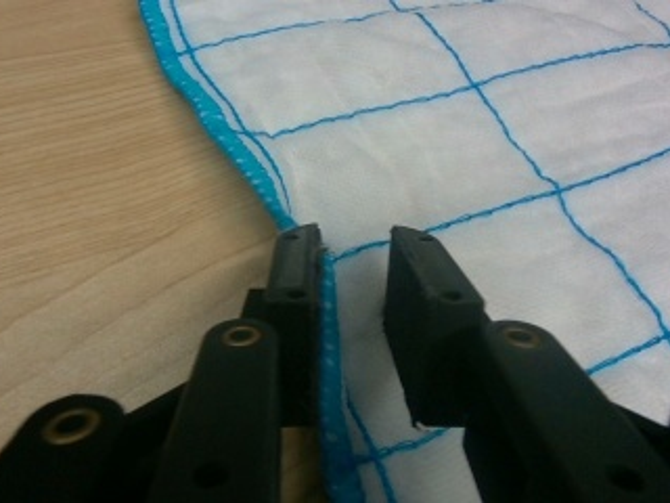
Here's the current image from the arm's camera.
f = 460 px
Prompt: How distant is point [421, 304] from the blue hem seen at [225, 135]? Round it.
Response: 8 centimeters

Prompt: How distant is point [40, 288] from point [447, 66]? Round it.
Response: 14 centimeters

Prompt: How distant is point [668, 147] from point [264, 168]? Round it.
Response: 13 centimeters

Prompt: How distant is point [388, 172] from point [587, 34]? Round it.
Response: 11 centimeters

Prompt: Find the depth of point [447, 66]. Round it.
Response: 16 centimeters

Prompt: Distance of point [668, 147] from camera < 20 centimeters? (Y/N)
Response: Y

